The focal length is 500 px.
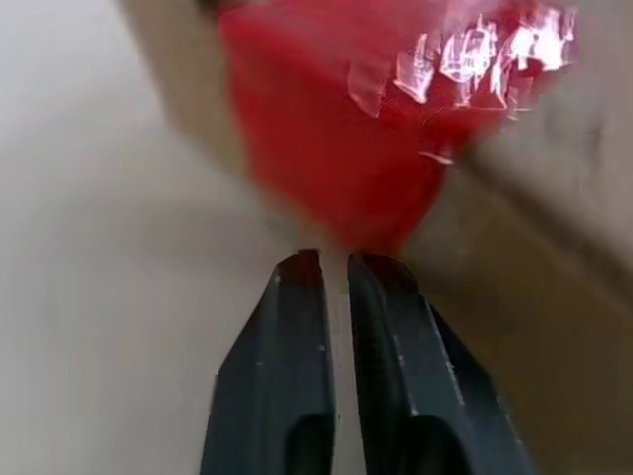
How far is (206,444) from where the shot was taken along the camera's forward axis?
0.196 feet

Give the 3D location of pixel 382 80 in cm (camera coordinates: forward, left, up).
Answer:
(7.2, -0.9, 2.3)

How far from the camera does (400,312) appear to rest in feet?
0.23

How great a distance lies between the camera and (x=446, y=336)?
67 millimetres

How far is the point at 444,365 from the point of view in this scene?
64 mm

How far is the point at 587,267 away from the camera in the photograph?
64 millimetres

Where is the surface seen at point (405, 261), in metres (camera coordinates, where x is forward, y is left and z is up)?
(0.084, -0.015, -0.004)

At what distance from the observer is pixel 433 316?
0.07m

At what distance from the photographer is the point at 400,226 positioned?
0.267ft

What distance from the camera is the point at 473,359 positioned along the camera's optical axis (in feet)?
0.21

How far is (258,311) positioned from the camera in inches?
2.85

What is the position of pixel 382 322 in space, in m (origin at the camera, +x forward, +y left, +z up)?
(0.069, -0.009, -0.012)
